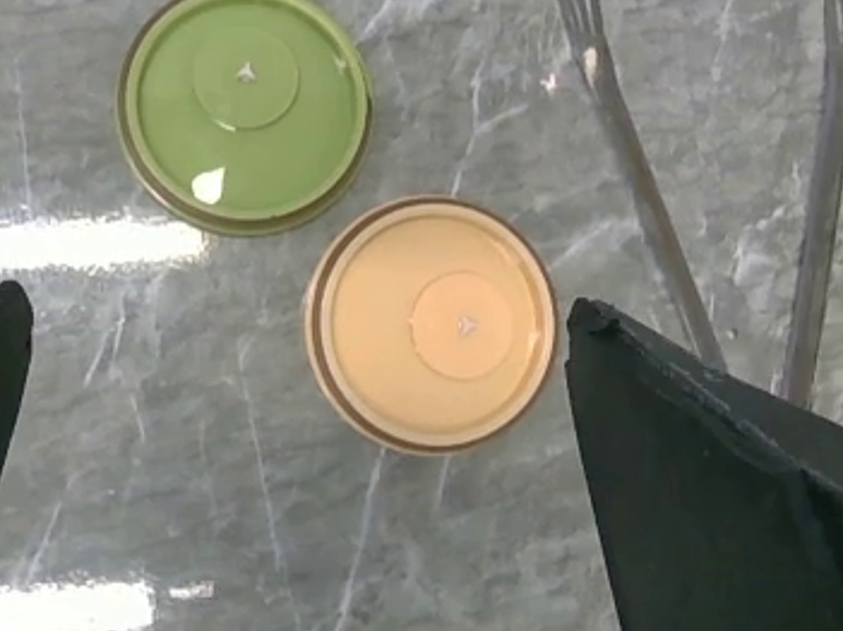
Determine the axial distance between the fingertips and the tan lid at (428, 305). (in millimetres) Moving straight along its axis, the tool tip reaches the level of the tan lid at (428, 305) after 148 millimetres.
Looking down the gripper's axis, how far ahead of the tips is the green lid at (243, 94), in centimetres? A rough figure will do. The fingertips would come level with the green lid at (243, 94) after a forward move of 22 centimetres.
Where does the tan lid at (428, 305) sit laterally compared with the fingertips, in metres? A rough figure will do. Compared with the fingertips, the tan lid at (428, 305) sits off to the side by 0.05 metres right.
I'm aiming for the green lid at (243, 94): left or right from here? For alignment with the green lid at (243, 94), the direction of travel is left.
